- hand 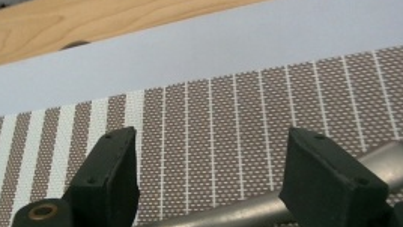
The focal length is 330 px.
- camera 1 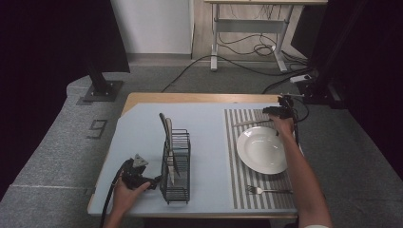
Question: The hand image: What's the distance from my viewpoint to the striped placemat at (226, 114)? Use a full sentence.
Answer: The distance between the camera and the striped placemat at (226, 114) comes out to 0.16 m.

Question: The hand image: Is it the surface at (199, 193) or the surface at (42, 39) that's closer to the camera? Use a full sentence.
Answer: Comparing the surface at (199, 193) and the surface at (42, 39), the smaller distance from the camera belongs to the surface at (199, 193).

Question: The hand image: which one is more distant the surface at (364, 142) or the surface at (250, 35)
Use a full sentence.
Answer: Between the surface at (364, 142) and the surface at (250, 35), the greater distance from the camera belongs to the surface at (250, 35).

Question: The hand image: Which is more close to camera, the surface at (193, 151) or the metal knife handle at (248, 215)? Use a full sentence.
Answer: Looking at the surface at (193, 151) and the metal knife handle at (248, 215), the camera sits closer to the metal knife handle at (248, 215).

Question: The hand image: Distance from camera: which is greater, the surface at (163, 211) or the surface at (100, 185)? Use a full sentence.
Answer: Between the surface at (163, 211) and the surface at (100, 185), the one lying at greater depth is the surface at (163, 211).

